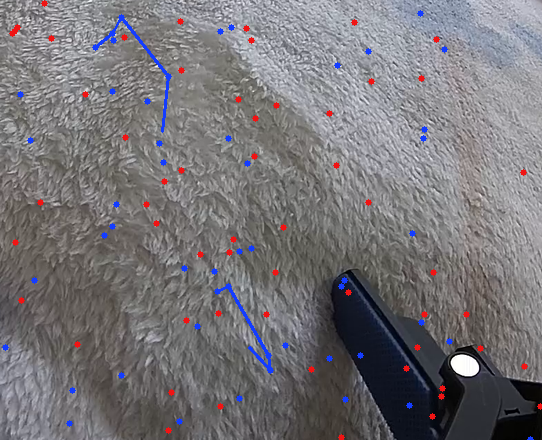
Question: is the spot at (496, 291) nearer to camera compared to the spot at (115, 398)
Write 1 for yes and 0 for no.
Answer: 0

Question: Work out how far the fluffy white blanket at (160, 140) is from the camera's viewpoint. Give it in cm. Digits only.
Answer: 12.1

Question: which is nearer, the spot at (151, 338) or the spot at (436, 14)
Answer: spot at (151, 338)

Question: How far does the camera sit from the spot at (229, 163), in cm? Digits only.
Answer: 12.4

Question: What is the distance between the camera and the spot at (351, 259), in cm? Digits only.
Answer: 12.0

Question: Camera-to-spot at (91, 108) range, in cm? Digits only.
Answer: 12.1

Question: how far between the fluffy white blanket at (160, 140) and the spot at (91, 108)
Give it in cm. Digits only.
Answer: 2.5

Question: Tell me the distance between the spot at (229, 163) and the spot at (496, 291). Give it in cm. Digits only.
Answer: 10.1

